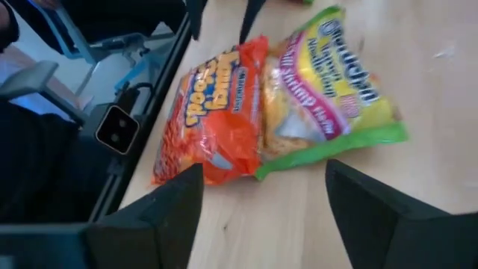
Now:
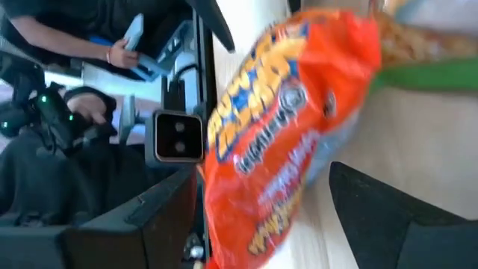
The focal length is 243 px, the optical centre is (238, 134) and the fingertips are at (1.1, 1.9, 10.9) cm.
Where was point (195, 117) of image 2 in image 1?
[135, 121]
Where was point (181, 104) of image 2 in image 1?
[128, 108]
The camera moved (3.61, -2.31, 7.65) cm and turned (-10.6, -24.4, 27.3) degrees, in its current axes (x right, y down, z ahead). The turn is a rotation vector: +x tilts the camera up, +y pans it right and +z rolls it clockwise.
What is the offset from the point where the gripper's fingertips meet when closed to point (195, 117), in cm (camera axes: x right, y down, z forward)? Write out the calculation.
Match in image 1: (135, 121)
Lens distortion: small
With the camera's turn undone = (135, 121) rotated by (10.6, 24.4, -27.3) degrees = (235, 101)
Parallax in x = 235 - 195 = 40 px
Pixels from centre = 235 - 238 = -3 px
Depth = (focal length × move right - pixels from centre × move ahead) / parallax = (243 × 3.61 - (-3) × 7.65) / 40 = (877.23 - (-22.95)) / 40 = 900.18 / 40 = 22.5 cm
Right of the camera = (x - centre x) × depth / focal length = (195 - 238) × 22.5 / 243 = -4.0 cm
Down from the camera = (y - centre y) × depth / focal length = (117 - 134) × 22.5 / 243 = -1.6 cm
Offset = (right, down, depth) - fingertips = (-4.0, -1.6, 22.5) - (1.1, 1.9, 10.9) = (-5.1, -3.5, 11.6) cm
Between the fingers? no
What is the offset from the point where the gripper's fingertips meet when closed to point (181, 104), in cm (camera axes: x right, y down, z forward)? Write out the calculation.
Match in image 1: (128, 108)
Lens distortion: small
With the camera's turn undone = (128, 108) rotated by (10.6, 24.4, -27.3) degrees = (224, 94)
Parallax in x = 224 - 181 = 43 px
Pixels from centre = 224 - 238 = -14 px
Depth = (focal length × move right - pixels from centre × move ahead) / parallax = (243 × 3.61 - (-14) × 7.65) / 43 = (877.23 - (-107.1)) / 43 = 984.33 / 43 = 22.9 cm
Right of the camera = (x - centre x) × depth / focal length = (181 - 238) × 22.9 / 243 = -5.4 cm
Down from the camera = (y - centre y) × depth / focal length = (104 - 134) × 22.9 / 243 = -2.8 cm
Offset = (right, down, depth) - fingertips = (-5.4, -2.8, 22.9) - (1.1, 1.9, 10.9) = (-6.5, -4.7, 12.0) cm
Between the fingers? no
